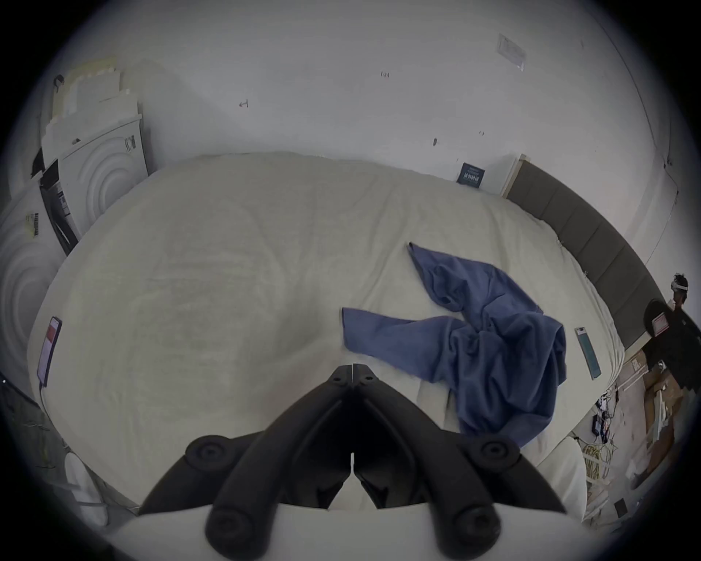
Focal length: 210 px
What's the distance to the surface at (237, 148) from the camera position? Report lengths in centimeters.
The camera depth at the surface at (237, 148) is 80.4 centimeters.
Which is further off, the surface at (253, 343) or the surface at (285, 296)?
Out of the surface at (253, 343) and the surface at (285, 296), the one further from the camera is the surface at (285, 296).
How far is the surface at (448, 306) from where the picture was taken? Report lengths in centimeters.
The camera sees the surface at (448, 306) at a depth of 31.4 centimeters.
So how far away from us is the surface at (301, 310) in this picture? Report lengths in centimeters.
The camera is separated from the surface at (301, 310) by 27.4 centimeters.
